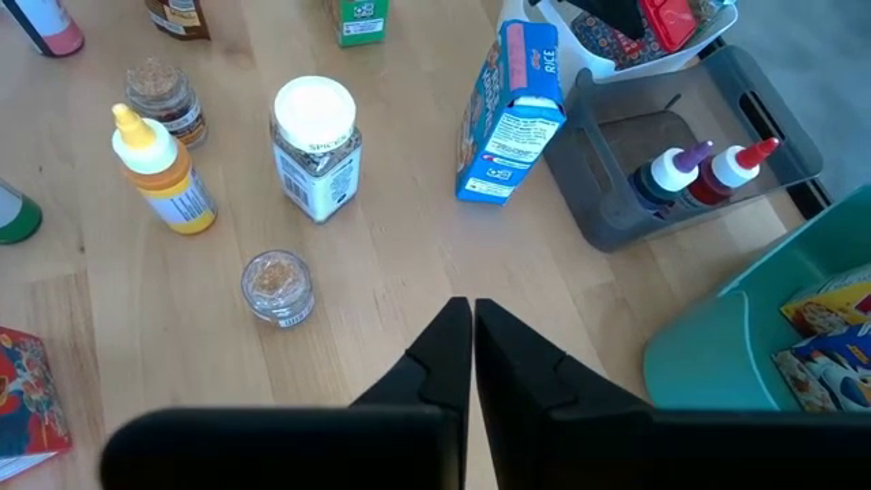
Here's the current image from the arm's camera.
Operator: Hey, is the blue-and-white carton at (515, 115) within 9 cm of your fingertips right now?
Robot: no
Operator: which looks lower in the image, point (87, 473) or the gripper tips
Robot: point (87, 473)
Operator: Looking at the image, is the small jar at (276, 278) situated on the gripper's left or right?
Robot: left
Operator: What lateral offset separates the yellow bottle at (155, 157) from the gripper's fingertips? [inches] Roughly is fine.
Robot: left by 6 in
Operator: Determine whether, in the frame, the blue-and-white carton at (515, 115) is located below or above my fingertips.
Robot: above
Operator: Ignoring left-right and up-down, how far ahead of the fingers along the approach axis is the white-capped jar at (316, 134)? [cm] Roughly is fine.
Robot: 15 cm
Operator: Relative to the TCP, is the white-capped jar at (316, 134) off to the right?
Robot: no
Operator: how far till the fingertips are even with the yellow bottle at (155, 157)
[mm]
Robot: 139 mm
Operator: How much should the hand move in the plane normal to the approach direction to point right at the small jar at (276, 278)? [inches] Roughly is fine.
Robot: left by 4 in and down by 2 in
